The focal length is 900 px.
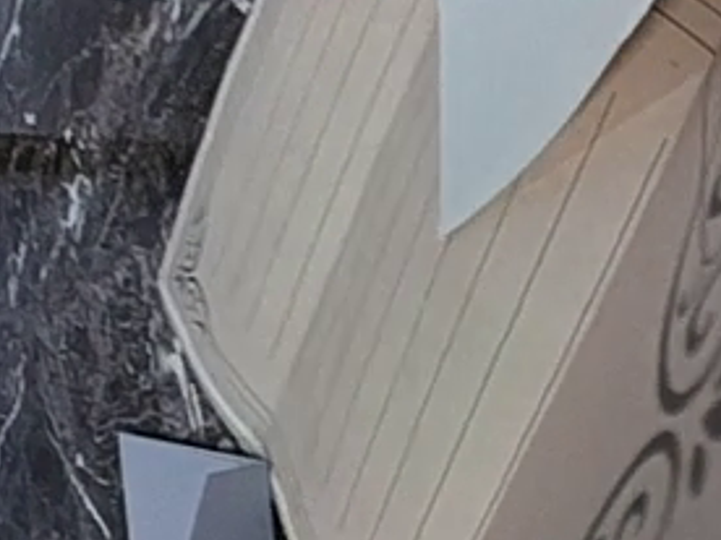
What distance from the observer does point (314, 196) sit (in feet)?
0.751

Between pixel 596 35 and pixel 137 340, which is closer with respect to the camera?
pixel 596 35

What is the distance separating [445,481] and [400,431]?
18 millimetres

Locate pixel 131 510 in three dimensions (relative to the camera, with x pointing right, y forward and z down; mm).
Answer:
(-90, 332, 91)

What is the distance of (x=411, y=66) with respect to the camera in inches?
7.78

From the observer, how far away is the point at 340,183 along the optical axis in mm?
220

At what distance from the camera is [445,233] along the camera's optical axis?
0.621 ft

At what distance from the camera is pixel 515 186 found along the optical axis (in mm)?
172

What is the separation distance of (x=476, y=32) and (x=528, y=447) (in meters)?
0.084

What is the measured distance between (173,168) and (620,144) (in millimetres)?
182

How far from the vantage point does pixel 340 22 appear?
0.721 feet

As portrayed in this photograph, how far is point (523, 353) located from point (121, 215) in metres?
0.209

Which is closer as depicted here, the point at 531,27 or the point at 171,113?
the point at 531,27

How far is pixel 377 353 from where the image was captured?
8.23 inches

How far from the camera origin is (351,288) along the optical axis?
21.7 cm

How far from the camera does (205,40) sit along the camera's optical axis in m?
0.279

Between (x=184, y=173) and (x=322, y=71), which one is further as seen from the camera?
(x=184, y=173)

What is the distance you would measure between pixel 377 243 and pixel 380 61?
0.141ft

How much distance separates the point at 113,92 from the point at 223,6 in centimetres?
9.0

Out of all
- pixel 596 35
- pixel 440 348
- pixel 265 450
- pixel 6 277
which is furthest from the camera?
pixel 6 277

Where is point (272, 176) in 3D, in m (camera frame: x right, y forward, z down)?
(-0.024, 0.244, -0.026)

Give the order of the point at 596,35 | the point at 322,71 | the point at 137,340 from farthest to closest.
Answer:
the point at 137,340 → the point at 322,71 → the point at 596,35

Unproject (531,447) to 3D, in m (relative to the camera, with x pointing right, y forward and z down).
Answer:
(0.032, 0.165, 0.034)
